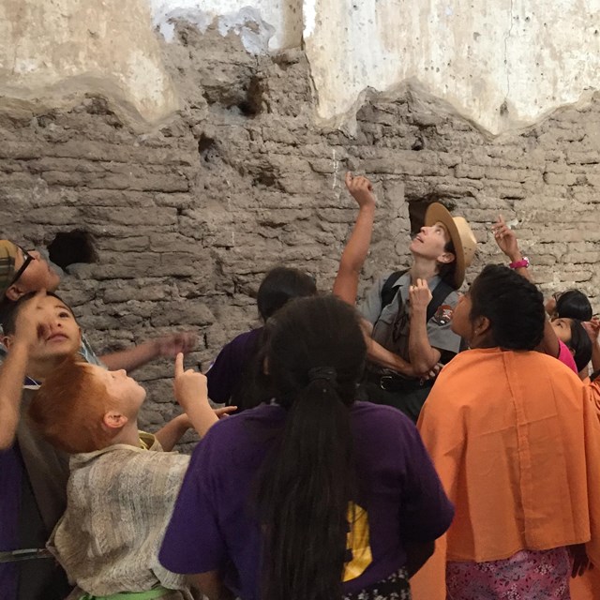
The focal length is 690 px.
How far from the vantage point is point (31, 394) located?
194 centimetres

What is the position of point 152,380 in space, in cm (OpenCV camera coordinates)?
(-71, 39, 335)

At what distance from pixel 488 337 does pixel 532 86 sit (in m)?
3.00

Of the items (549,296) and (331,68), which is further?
(549,296)

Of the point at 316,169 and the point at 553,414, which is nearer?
the point at 553,414

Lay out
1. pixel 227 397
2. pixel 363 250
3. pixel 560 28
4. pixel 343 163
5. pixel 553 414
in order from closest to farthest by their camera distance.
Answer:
pixel 553 414 → pixel 227 397 → pixel 363 250 → pixel 343 163 → pixel 560 28

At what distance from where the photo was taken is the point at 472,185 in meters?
4.35

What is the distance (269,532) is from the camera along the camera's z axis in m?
1.28

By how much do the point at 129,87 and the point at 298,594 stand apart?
271 centimetres

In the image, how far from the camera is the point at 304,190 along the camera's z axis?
12.4 feet

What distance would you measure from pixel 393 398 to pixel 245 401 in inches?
36.7

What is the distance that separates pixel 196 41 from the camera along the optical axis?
3.54 metres

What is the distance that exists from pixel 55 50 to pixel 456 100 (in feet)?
7.87

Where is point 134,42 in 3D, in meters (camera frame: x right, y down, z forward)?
(-0.80, -1.24, 3.35)

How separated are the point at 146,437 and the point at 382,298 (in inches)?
62.3

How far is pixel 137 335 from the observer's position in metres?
3.32

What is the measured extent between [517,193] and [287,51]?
1795 mm

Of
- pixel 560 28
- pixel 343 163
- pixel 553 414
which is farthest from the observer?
pixel 560 28

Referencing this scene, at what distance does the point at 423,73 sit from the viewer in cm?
421

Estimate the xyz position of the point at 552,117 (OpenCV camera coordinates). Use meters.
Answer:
(1.69, -1.22, 4.63)

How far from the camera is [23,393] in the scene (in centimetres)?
193

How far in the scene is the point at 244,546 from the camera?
1.37 metres

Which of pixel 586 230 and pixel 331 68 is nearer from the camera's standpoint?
pixel 331 68
